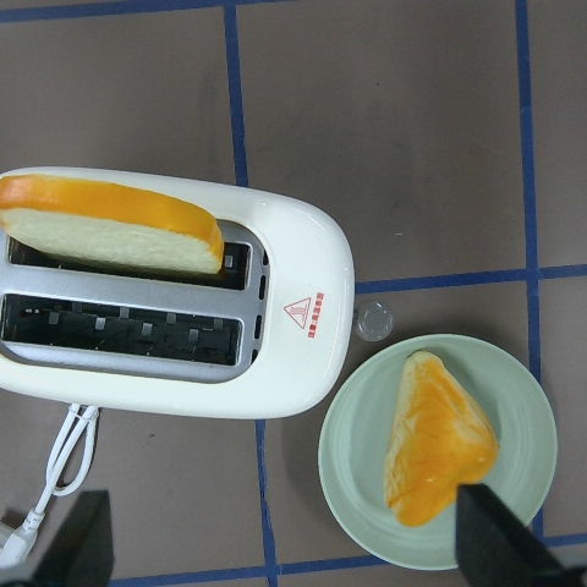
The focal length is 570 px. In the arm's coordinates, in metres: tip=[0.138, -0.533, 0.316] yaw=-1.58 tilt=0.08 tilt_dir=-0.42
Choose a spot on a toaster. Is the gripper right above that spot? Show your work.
Toaster: pixel (247, 341)
Going straight down, the gripper lands at: (251, 390)
Error right in the image ≈ -0.001 m
Error up in the image ≈ 0.026 m
Image right, in the arm's axes = (cos(yaw), sin(yaw)) = (cos(-1.58), sin(-1.58)) = (-0.009, -1.000)
Image up, in the arm's axes = (-sin(yaw), cos(yaw)) = (1.000, -0.009)
Move = error right × image right + error up × image up = -0.001 × (-0.009, -1.000) + 0.026 × (1.000, -0.009) = (0.026, 0.001) m
Goal = tip + move = (0.138, -0.533) + (0.026, 0.001) = (0.164, -0.532) m
Distance to move = √(0.026² + 0.001²) = 0.026 m
Lined up (within 0.02 m)? 0.026 ≥ 0.02, so no
